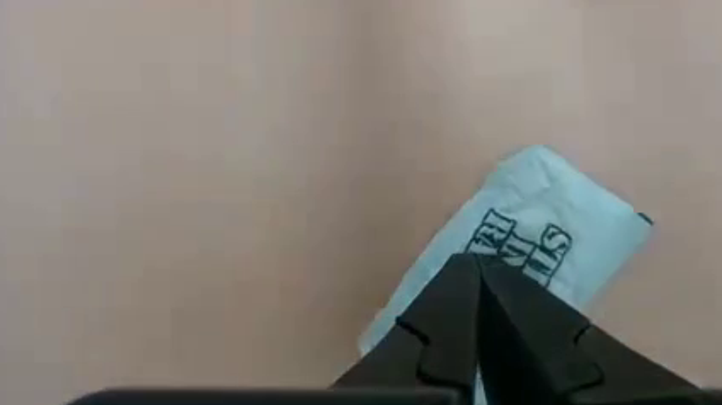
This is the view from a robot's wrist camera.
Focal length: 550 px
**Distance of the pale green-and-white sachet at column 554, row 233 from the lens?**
10.5 cm

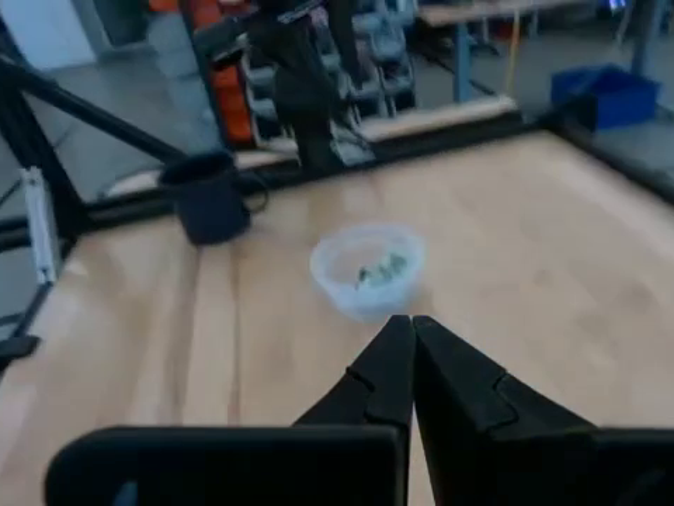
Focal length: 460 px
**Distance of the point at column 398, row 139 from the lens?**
71.8 cm

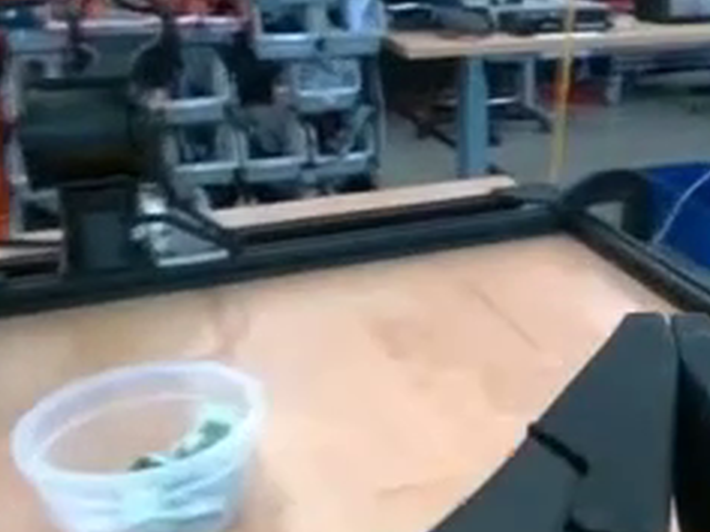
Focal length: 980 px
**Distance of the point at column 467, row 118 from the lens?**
274.0 cm

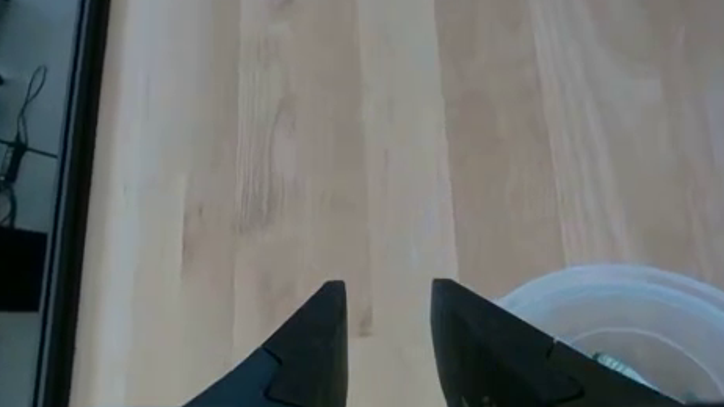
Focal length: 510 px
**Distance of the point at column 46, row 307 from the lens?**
37.7 cm

